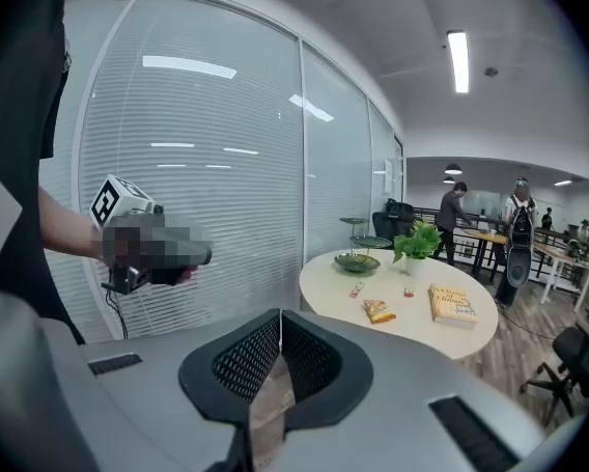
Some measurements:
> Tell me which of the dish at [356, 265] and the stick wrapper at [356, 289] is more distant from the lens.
The dish.
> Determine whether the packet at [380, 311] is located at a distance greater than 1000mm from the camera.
No.
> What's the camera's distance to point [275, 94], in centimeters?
Approximately 69.1cm.
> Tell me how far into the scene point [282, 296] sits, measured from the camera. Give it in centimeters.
99.6cm, roughly.
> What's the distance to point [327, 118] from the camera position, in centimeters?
It's 99.7cm away.
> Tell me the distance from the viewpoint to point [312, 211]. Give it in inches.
It's roughly 41.0in from the lens.
